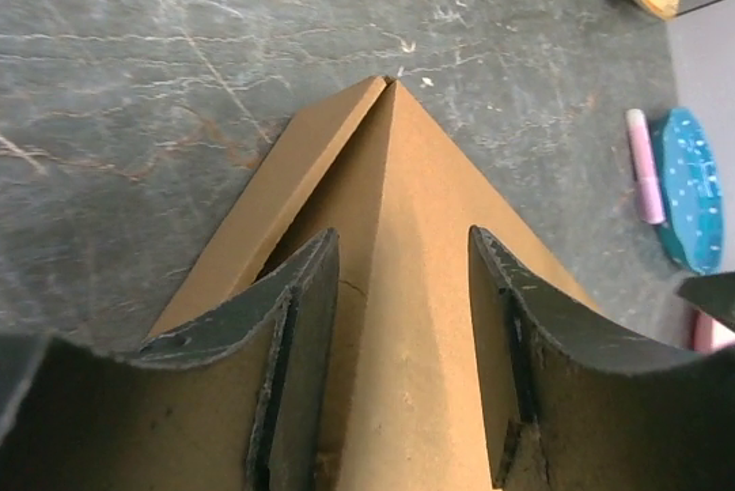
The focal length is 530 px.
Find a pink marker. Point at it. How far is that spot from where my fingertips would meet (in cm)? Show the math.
Where the fingertips would meet: at (402, 242), depth: about 14.9 cm
Pink marker: at (637, 127), depth: about 54.3 cm
Ahead = object depth - fingertip depth = 54.3 - 14.9 = 39.4 cm
Right of the fingertips: about 23.7 cm
Down from the fingertips: about -6.8 cm
Straight-line distance = sqrt(ahead^2 + right^2 + down^2) = sqrt(39.4^2 + 23.7^2 + (-6.8)^2) = 46.5 cm
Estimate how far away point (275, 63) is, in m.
0.25
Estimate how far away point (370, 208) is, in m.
0.17
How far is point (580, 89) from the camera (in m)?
0.48
